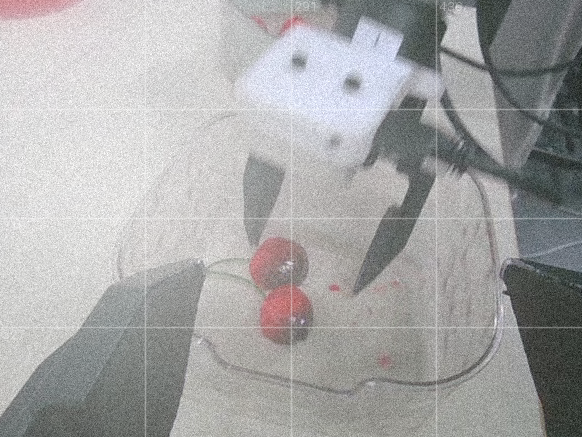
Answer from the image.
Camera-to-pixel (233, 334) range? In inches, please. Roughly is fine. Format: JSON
{"answer_in": 9}
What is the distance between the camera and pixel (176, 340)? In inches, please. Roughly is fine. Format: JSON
{"answer_in": 3}
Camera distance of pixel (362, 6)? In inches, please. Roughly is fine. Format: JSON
{"answer_in": 7}
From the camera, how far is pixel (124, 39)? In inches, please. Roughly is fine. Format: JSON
{"answer_in": 18}
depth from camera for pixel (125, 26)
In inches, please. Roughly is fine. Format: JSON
{"answer_in": 19}
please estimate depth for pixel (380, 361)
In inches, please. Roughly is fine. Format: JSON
{"answer_in": 9}
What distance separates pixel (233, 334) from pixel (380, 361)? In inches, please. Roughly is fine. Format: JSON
{"answer_in": 3}
